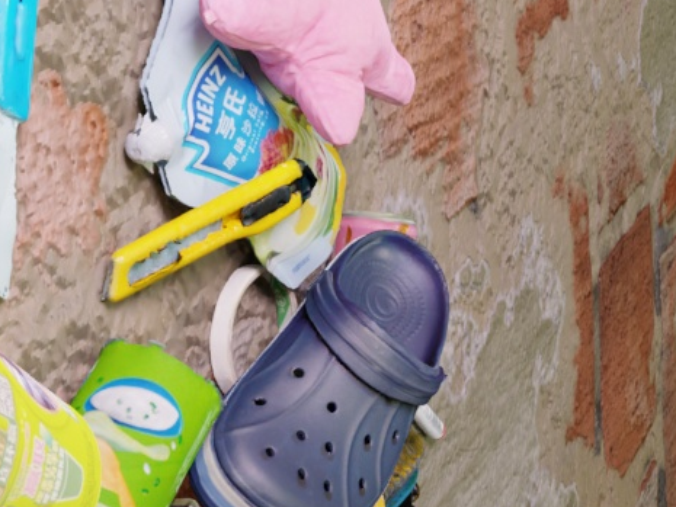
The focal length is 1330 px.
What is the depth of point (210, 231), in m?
0.710
